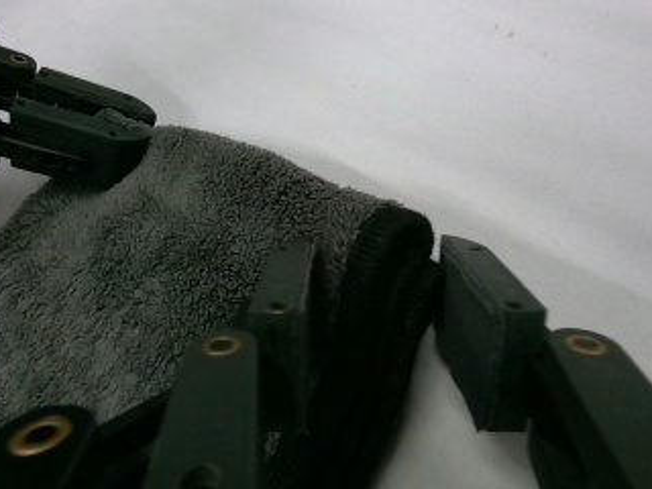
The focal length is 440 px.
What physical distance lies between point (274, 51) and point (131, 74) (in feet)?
0.26

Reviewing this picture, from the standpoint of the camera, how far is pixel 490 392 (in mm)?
70

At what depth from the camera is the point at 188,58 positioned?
0.678ft

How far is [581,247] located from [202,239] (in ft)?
0.30

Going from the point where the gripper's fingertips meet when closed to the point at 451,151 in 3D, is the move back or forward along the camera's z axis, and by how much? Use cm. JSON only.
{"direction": "forward", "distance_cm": 2.0}

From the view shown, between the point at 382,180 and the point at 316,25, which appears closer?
the point at 382,180

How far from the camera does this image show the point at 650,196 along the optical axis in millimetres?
106

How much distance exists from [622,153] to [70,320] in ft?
0.49

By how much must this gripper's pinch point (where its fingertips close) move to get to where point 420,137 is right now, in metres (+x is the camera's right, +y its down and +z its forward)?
(0.018, -0.040, 0.027)

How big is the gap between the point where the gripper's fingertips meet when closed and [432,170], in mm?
40

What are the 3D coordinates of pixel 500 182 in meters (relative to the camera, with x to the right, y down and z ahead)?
(0.049, -0.017, 0.122)

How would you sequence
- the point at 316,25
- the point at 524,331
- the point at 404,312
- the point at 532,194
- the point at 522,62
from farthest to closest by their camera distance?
the point at 316,25 → the point at 522,62 → the point at 532,194 → the point at 404,312 → the point at 524,331

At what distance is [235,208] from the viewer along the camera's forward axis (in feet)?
0.35

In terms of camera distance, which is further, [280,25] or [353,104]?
[280,25]

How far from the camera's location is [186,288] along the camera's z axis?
100 mm

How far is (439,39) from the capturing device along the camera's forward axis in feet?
0.51

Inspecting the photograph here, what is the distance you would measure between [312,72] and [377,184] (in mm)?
63

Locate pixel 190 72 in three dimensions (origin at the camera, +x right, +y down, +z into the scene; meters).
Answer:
(-0.061, -0.078, 0.201)

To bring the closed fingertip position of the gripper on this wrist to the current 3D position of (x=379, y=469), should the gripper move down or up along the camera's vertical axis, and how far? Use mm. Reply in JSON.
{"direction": "down", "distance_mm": 45}

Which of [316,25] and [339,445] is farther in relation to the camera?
[316,25]

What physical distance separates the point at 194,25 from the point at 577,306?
0.684 ft

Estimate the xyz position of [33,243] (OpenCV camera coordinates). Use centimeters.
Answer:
(-9.1, 0.0, 13.9)

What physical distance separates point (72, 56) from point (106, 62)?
34 mm

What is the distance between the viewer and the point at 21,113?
0.14 meters

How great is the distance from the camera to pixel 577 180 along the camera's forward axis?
4.50 inches

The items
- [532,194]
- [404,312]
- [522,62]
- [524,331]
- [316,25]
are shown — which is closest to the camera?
[524,331]

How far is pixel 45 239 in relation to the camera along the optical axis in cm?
13.8
